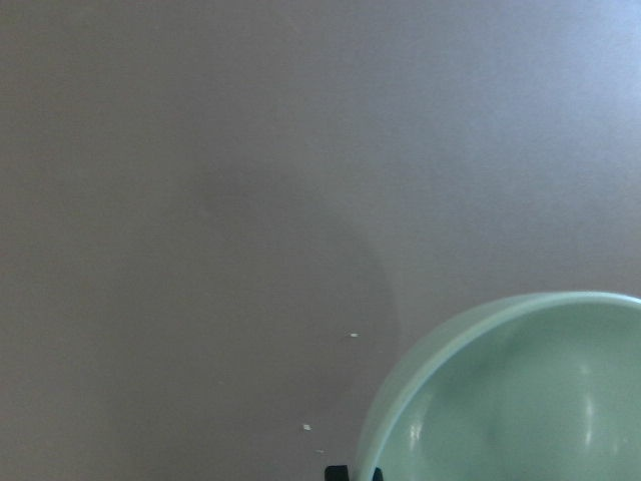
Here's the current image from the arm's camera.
Along the camera's viewing axis, the spot at pixel column 282, row 412 is 209 mm out.
Of the spot at pixel column 332, row 60 and the spot at pixel column 83, row 18, the one sitting further away is the spot at pixel column 332, row 60.
The range from the camera to the spot at pixel column 375, row 39 is 209 mm.
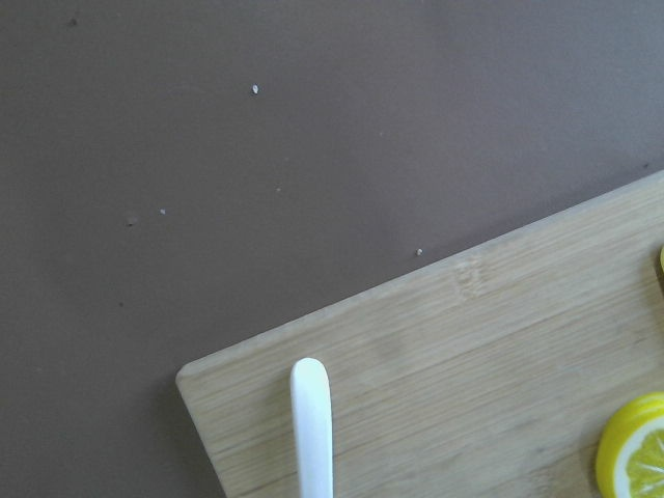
Along the camera's viewing axis, the spot at pixel column 560, row 208 is 238 mm out.
The range from the camera to the spot at pixel column 306, row 452 is 204 mm.
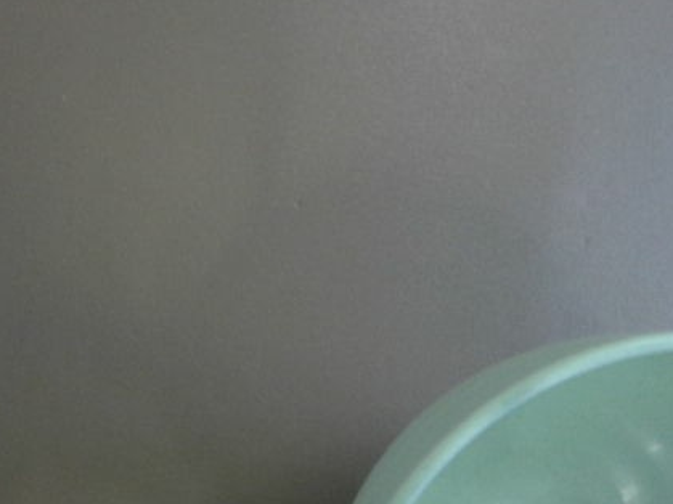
Along the camera's viewing axis, the spot at pixel column 92, row 349 is 185 mm out.
The range from the camera to the spot at pixel column 270, row 334 is 199 mm.
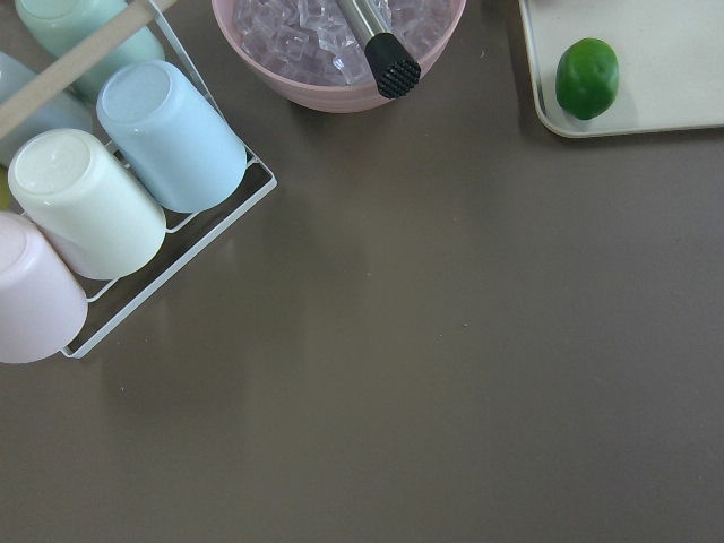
Along the camera's viewing axis, the spot at pixel column 137, row 511 is 413 mm out.
The range from the camera to the spot at pixel column 654, row 112 is 472 mm.
